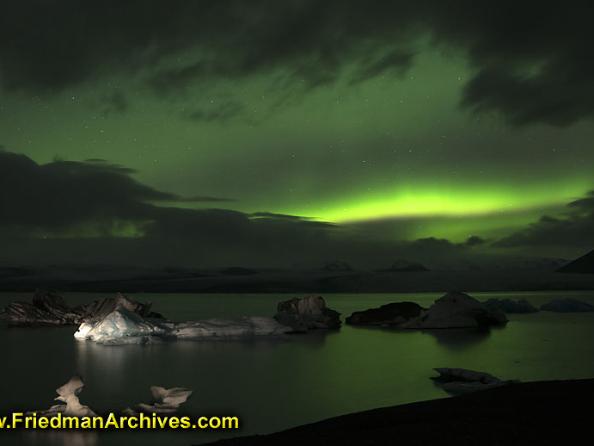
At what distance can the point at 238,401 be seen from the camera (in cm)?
814

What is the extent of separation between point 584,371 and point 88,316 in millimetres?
17800

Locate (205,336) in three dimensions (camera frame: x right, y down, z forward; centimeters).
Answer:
(-299, 368, 1799)

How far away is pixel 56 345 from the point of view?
16.4 meters

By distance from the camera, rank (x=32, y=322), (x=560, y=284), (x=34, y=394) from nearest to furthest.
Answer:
(x=34, y=394)
(x=32, y=322)
(x=560, y=284)

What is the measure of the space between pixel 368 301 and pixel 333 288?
15035 mm

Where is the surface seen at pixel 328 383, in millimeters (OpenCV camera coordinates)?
(563, 2853, 9897)

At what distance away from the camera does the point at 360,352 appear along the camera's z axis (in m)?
14.9

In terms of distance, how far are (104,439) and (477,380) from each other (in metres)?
5.76

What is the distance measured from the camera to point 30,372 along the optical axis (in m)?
11.1

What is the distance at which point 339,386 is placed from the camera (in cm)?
972

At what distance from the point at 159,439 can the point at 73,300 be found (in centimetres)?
7295

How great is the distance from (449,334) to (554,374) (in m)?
9.89

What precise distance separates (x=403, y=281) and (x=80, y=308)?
4890 cm

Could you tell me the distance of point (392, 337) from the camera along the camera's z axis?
64.2ft

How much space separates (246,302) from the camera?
60.4m

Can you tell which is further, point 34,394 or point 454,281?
point 454,281

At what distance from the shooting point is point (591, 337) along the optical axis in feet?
62.6

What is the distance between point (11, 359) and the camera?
13234 millimetres

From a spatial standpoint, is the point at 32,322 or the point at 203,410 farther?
the point at 32,322

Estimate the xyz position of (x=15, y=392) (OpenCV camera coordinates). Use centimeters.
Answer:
(-466, 279, 904)

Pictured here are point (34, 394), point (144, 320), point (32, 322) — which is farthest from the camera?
point (32, 322)

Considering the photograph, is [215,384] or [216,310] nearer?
[215,384]
